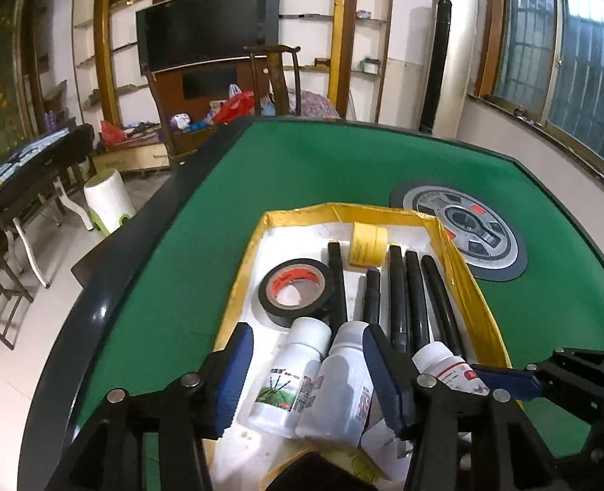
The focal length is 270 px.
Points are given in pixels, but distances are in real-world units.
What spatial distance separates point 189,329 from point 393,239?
8.49 inches

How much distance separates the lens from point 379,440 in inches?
4.50

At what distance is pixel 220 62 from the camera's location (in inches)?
68.48

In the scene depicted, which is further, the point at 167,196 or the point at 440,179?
the point at 440,179

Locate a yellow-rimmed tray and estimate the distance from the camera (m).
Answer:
(470, 281), 0.188 m

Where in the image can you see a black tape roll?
(297,289)

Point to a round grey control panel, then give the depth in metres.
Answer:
[462, 229], 0.321 metres

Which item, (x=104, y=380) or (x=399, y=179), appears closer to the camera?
(x=104, y=380)

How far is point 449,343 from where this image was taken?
179 mm

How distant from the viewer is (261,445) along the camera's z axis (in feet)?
0.429

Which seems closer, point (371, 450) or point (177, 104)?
point (371, 450)

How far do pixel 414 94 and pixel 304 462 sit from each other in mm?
2476

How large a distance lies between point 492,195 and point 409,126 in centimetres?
200.2

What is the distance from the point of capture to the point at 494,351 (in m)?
0.141

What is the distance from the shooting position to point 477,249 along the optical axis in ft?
0.948

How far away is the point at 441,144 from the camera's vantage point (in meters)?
0.622

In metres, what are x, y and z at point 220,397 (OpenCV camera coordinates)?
(-0.025, 0.046, 0.069)

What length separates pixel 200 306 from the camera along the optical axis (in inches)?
8.47

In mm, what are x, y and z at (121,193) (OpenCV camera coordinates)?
(-1111, -337, 1343)

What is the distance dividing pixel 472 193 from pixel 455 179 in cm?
5.4

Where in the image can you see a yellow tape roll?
[367, 243]

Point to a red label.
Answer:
(450,362)
